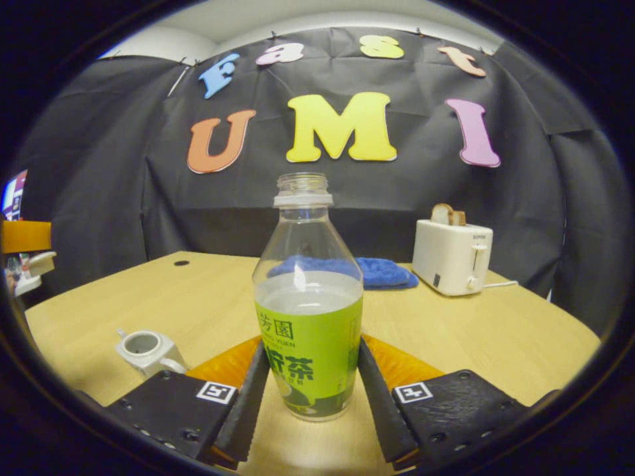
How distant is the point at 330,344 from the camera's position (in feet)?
0.29

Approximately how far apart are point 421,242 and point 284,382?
20.39 inches

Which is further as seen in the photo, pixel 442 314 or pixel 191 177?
pixel 191 177

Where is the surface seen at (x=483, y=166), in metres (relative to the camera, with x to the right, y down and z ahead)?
(0.528, -0.264, 0.476)

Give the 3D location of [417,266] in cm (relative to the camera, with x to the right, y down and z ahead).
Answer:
(27.3, 8.8, 53.1)

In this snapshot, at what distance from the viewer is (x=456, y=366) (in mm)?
170

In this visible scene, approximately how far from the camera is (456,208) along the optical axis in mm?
552

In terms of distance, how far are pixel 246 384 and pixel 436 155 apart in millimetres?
722

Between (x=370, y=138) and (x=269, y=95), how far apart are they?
1.655 ft

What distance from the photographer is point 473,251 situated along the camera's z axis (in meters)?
0.34

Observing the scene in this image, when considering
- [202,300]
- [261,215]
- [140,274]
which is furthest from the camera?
[261,215]

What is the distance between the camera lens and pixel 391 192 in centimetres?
60.2

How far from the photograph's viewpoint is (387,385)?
0.224 feet

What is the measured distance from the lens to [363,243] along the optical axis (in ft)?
2.15

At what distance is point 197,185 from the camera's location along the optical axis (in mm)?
789

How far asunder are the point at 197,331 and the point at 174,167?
95.8 cm

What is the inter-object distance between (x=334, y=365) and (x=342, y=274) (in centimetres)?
5.7

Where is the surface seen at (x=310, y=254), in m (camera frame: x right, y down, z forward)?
(-0.003, 0.009, 0.097)

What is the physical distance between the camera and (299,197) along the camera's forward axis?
100 mm

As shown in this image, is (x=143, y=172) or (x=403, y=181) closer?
(x=403, y=181)

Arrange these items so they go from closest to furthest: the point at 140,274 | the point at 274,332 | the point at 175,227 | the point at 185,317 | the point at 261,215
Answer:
the point at 274,332 → the point at 185,317 → the point at 140,274 → the point at 261,215 → the point at 175,227

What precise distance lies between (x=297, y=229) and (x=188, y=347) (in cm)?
26.8

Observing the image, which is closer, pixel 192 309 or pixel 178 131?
pixel 192 309
